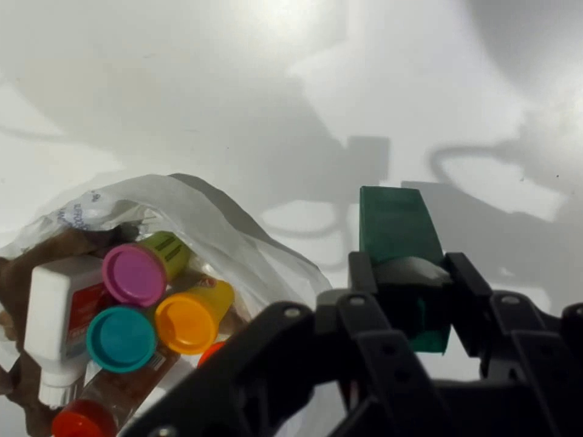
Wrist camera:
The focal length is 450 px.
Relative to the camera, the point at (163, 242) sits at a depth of 369 millimeters.
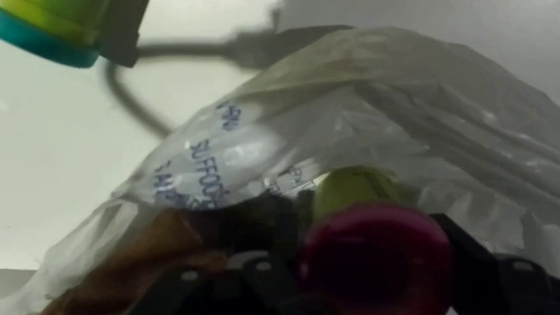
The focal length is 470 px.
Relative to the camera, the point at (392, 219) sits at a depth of 137 millimeters.
